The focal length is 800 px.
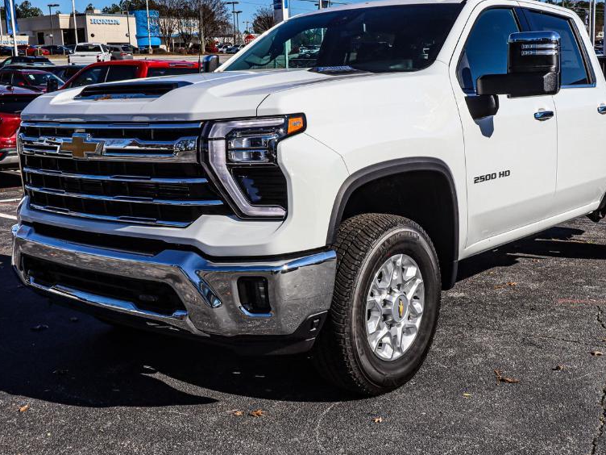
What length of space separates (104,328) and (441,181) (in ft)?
8.07

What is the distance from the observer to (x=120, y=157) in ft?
11.9

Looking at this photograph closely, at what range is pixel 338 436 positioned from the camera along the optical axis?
3.61m

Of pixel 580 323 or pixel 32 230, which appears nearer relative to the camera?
pixel 32 230

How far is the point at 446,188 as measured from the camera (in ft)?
13.8

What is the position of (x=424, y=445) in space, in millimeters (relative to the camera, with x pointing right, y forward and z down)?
(526, 3472, 944)

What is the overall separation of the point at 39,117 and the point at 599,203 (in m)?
3.97

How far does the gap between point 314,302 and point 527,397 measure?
4.16 feet

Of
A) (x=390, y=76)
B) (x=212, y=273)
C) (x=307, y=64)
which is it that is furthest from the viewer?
(x=307, y=64)

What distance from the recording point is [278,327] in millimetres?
3398

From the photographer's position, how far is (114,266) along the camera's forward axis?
11.8 ft

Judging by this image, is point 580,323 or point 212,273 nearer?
point 212,273

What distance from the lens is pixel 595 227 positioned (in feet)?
26.9

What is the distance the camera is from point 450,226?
426 centimetres

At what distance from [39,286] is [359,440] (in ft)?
5.81

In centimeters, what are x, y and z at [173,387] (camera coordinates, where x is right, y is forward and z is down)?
(-67, 425, 84)

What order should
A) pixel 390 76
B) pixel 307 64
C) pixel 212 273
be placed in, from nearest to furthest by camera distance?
1. pixel 212 273
2. pixel 390 76
3. pixel 307 64

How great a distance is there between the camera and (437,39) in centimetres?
452

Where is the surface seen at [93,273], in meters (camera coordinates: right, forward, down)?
(-0.97, 3.77, 0.21)

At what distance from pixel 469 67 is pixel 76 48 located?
69872mm

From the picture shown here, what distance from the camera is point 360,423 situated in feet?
12.3

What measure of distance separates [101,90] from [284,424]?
74.1 inches

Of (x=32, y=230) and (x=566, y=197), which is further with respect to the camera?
(x=566, y=197)
